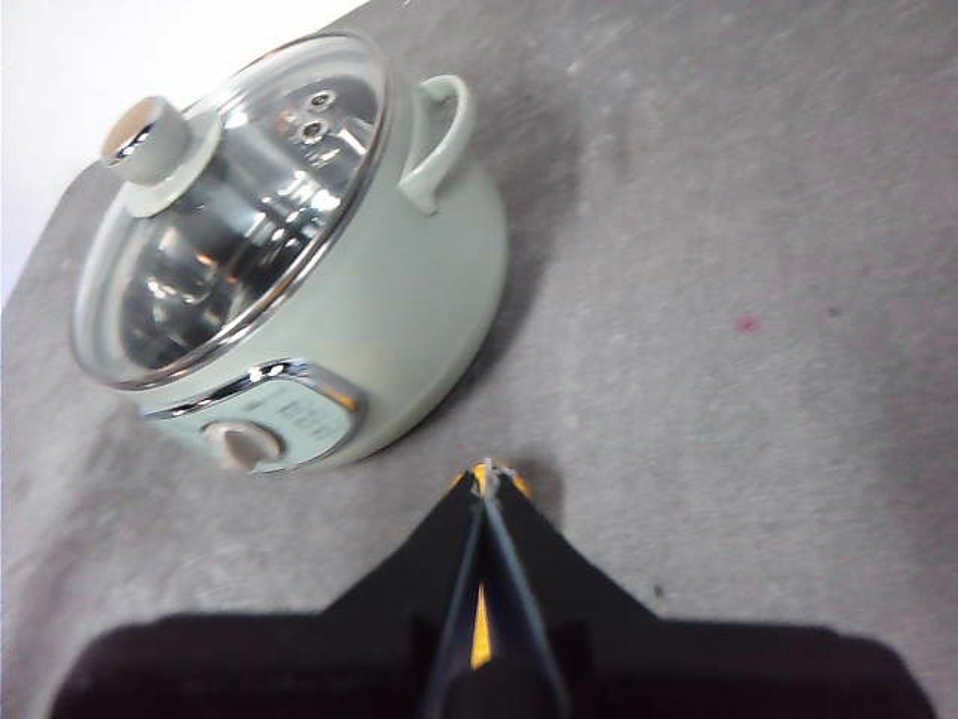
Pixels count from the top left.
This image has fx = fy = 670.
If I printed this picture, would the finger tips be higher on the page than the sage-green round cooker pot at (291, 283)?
No
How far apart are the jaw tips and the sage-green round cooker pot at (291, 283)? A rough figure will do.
Approx. 8 in
